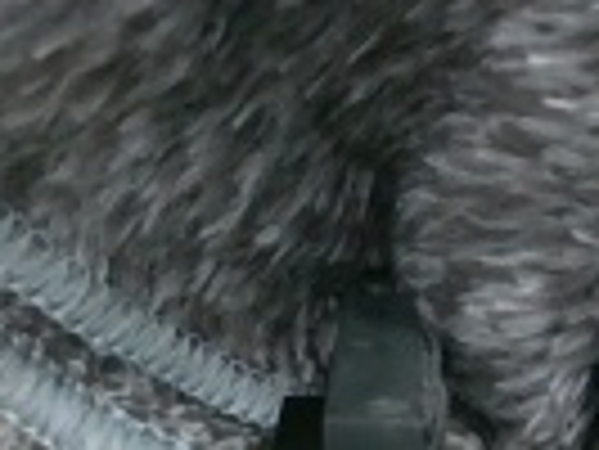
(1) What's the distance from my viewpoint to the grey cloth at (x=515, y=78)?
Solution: 7.9 centimeters
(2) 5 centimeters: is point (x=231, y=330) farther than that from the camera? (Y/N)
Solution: Y
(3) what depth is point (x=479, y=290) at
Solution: 8.3 centimeters
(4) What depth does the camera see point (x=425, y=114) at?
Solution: 8.3 centimeters
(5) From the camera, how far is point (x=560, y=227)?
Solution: 8.1 centimeters
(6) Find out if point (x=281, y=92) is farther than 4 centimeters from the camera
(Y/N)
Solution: Y
